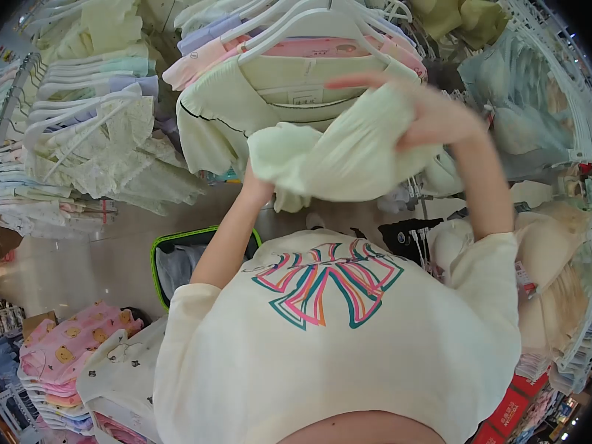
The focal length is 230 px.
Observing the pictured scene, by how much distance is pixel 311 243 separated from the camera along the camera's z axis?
35.0 centimetres

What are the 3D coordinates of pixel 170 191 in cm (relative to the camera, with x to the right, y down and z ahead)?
(-43.3, -10.8, 69.8)

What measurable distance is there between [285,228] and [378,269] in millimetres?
1027

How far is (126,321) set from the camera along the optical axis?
30.06 inches

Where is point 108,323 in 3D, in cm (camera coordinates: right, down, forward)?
(-82.5, 44.1, 67.2)

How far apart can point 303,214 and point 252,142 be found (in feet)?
3.413

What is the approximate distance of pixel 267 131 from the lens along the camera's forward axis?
262 mm

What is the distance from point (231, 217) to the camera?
1.050ft

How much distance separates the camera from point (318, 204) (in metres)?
1.361

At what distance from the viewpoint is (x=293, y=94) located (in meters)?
0.333

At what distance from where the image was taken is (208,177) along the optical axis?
3.664 ft

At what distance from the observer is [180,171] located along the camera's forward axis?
2.128 feet

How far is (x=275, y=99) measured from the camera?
1.088 feet

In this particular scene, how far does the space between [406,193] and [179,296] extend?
81.7 centimetres

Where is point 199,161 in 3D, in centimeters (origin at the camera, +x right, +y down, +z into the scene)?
(-21.1, -13.6, 46.0)
